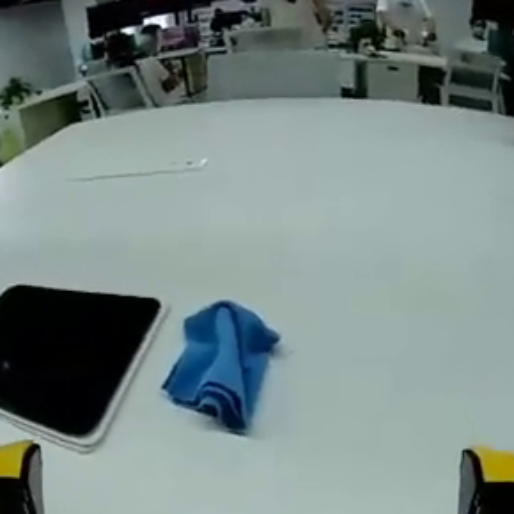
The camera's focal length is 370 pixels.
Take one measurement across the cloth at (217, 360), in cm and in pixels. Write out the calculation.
True size: about 6.6 cm
Opposite edges: (184, 349), (262, 377)
Size in pixels = sqrt((262 - 184)^2 + (377 - 349)^2) = 83 px
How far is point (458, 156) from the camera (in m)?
0.58
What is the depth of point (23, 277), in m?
0.43
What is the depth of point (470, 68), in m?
2.21
